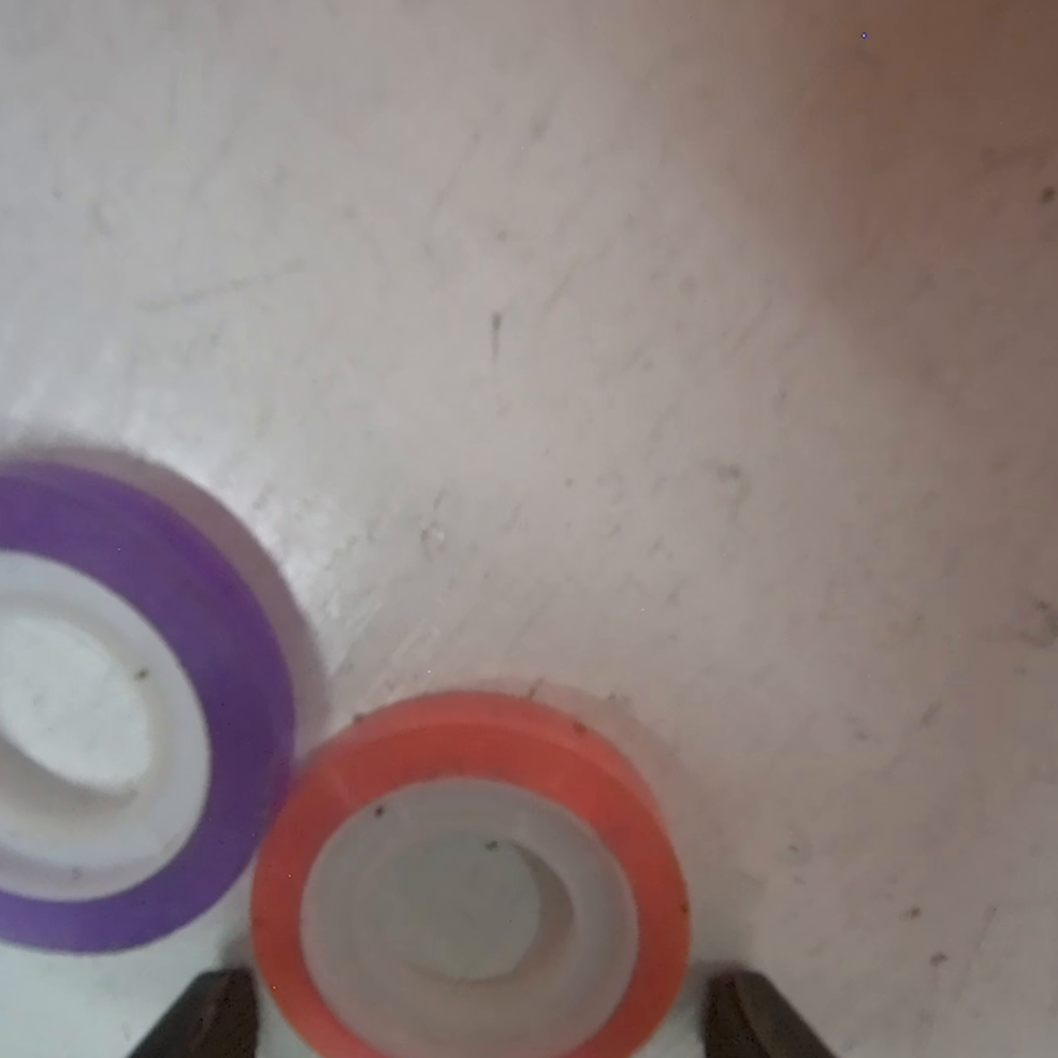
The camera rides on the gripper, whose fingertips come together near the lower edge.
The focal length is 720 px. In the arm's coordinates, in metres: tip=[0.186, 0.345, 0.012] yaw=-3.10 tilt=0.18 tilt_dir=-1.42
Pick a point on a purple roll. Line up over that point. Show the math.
Purple roll: pixel (33, 710)
Going straight down, the gripper lands at: (506, 1015)
Offset right in the image ≈ -0.057 m
Offset up in the image ≈ 0.039 m
Image right, in the arm's axes = (cos(yaw), sin(yaw)) = (cos(-3.10), sin(-3.10)) = (-0.999, -0.042)
Image up, in the arm's axes = (-sin(yaw), cos(yaw)) = (0.042, -0.999)
Move = offset right × image right + offset up × image up = -0.057 × (-0.999, -0.042) + 0.039 × (0.042, -0.999) = (0.059, -0.037) m
Target = tip + move = (0.186, 0.345) + (0.059, -0.037) = (0.245, 0.308) m
Distance to move = √(0.059² + (-0.037)²) = 0.070 m
Lined up before the move (within 0.02 m)? 0.070 ≥ 0.02, so no
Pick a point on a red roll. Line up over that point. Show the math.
Red roll: pixel (468, 900)
Going straight down, the gripper lands at: (506, 1015)
Offset right in the image ≈ -0.005 m
Offset up in the image ≈ 0.014 m
Image right, in the arm's axes = (cos(yaw), sin(yaw)) = (cos(-3.10), sin(-3.10)) = (-0.999, -0.042)
Image up, in the arm's axes = (-sin(yaw), cos(yaw)) = (0.042, -0.999)
Move = offset right × image right + offset up × image up = -0.005 × (-0.999, -0.042) + 0.014 × (0.042, -0.999) = (0.006, -0.014) m
Target = tip + move = (0.186, 0.345) + (0.006, -0.014) = (0.192, 0.331) m
Distance to move = √(0.006² + (-0.014)²) = 0.015 m
Lined up before the move (within 0.02 m)? 0.015 < 0.02, so yes
